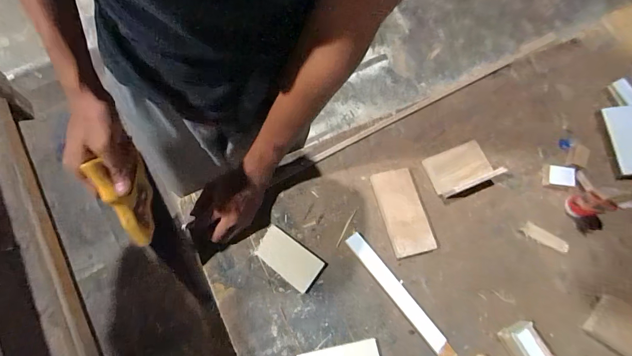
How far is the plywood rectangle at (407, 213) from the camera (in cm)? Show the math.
Edge pixels: (389, 170), (417, 255)
Actual span ≈ 16.1 cm
Span in pixels = √((417 - 389)² + (255 - 170)²) = 89 px
Focal length ≈ 330 px
Distance = focal length × actual span / span in pixels = 330 × 16.1 / 89 = 59.7 cm
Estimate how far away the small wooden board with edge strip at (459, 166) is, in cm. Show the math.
Edge pixels: (438, 195), (504, 167)
Actual span ≈ 13.2 cm
Span in pixels = √((504 - 438)² + (195 - 167)²) = 72 px
Distance = focal length × actual span / span in pixels = 330 × 13.2 / 72 = 60.5 cm
